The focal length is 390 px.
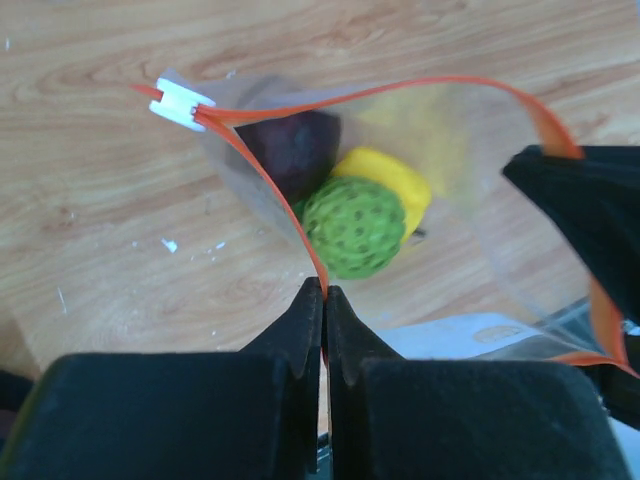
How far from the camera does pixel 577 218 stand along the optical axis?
0.493 feet

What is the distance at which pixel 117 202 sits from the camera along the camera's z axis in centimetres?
32.2

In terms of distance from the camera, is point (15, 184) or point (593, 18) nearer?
point (15, 184)

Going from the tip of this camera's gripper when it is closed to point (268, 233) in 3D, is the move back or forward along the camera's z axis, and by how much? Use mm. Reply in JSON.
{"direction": "forward", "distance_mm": 212}

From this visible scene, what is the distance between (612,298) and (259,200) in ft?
0.901

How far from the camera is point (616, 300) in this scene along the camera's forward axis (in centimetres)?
15.5

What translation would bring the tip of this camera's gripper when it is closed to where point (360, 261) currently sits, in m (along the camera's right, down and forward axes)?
(0.023, -0.007, 0.109)

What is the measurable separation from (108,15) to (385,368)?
38.5 cm

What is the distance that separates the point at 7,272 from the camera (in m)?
0.301

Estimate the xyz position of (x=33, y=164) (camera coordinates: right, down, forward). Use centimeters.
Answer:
(-22.9, -6.2, 30.2)

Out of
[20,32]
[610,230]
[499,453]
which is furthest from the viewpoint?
[20,32]

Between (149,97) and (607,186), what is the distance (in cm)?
32.8

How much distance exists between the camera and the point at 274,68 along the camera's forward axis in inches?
13.96

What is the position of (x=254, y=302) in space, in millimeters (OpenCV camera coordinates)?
(-66, 54, 361)

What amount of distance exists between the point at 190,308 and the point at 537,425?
34.4cm

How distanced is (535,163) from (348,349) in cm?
11.6

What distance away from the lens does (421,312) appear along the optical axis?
41.4 centimetres

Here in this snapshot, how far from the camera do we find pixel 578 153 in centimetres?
14.9

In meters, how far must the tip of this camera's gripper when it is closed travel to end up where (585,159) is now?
0.111

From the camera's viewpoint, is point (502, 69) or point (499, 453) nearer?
point (499, 453)

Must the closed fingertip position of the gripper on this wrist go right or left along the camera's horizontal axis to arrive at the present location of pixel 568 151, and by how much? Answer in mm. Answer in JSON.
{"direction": "right", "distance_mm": 95}

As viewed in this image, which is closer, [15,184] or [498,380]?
[498,380]

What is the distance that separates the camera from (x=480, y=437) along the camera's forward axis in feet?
0.100

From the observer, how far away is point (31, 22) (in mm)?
297

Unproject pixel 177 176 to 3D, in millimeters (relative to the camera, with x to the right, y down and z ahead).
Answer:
(-128, -58, 335)

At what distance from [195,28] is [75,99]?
0.115m

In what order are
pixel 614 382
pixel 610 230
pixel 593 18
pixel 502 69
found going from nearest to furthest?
pixel 610 230 → pixel 614 382 → pixel 502 69 → pixel 593 18
